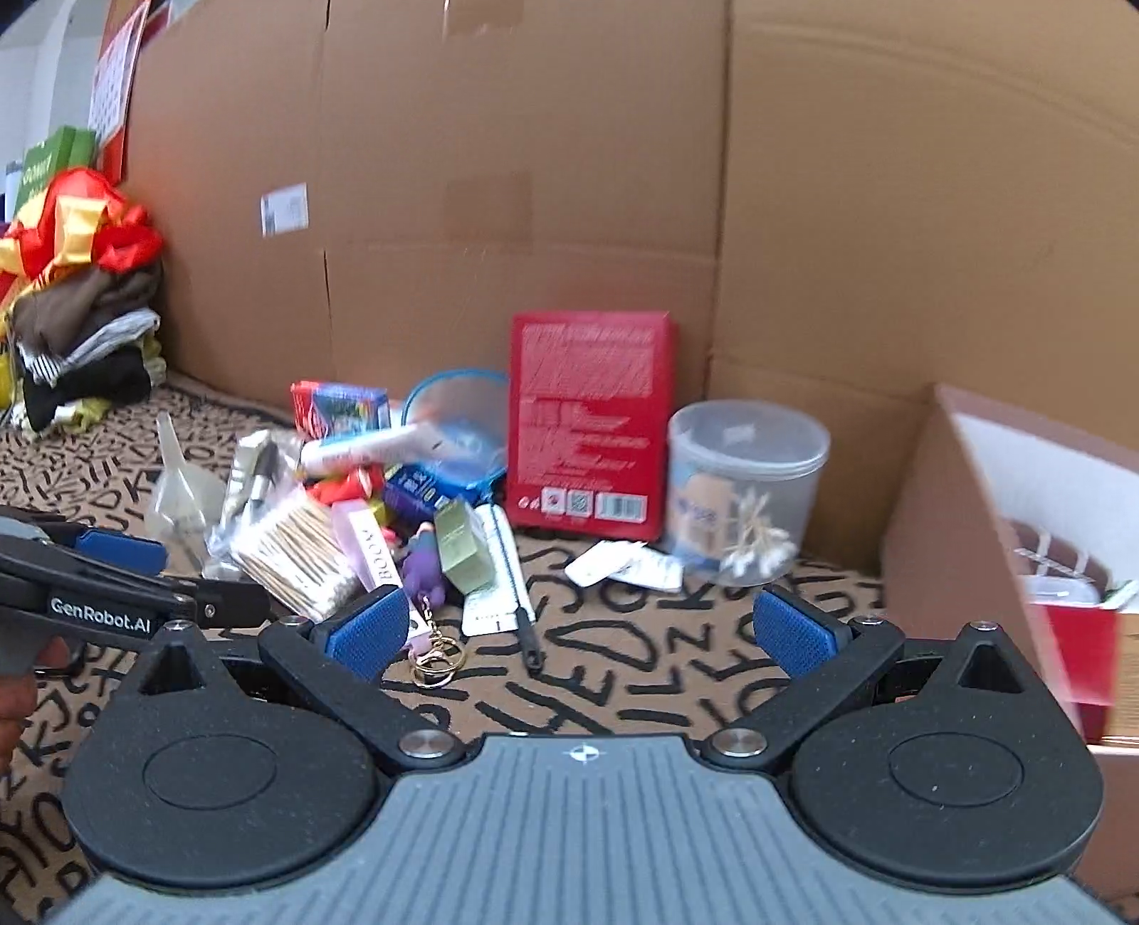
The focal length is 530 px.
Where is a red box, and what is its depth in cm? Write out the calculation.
Position in the image: (591, 377)
Edge pixels: (587, 532), (593, 311)
Size in the image = √((593 - 587)² + (532 - 311)²) = 221 px
Real size ≈ 13.6 cm
Depth = focal length · real size / size in the image = 530 · 13.6 / 221 = 32.6 cm
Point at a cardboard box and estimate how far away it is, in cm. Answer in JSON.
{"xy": [974, 492], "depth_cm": 17.7}
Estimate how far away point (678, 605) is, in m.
0.285
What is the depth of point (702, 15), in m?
0.235
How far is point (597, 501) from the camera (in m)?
0.327
